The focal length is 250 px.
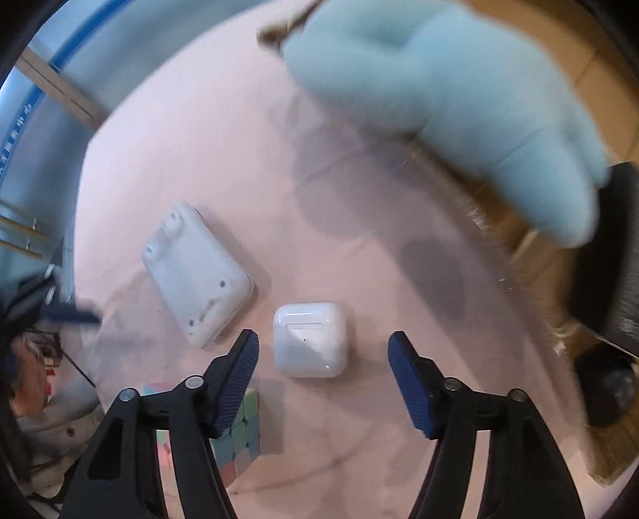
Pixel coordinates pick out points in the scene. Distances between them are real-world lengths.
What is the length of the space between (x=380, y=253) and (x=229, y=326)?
0.345 feet

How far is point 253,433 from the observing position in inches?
4.77

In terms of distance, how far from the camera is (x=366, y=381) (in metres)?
0.124

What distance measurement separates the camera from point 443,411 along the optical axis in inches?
2.47

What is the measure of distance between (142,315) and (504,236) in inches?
11.15

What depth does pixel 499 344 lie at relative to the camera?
111mm

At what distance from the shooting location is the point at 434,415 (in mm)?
62

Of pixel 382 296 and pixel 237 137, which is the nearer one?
pixel 382 296

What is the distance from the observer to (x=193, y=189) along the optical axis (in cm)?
18.4

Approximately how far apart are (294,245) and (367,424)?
0.382 feet

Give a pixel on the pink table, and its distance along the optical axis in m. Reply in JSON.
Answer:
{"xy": [360, 459], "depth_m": 0.113}

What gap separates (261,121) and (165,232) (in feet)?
0.407

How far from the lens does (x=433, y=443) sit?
0.107m

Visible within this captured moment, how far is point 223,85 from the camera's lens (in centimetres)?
21.8

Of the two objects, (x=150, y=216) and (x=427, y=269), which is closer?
(x=427, y=269)

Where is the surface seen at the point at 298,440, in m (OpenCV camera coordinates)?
(-0.014, 0.104, 0.123)

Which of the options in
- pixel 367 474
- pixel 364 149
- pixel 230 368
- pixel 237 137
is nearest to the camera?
pixel 230 368

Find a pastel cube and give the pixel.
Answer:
(236, 435)

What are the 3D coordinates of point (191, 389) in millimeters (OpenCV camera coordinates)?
(-44, 41, 68)
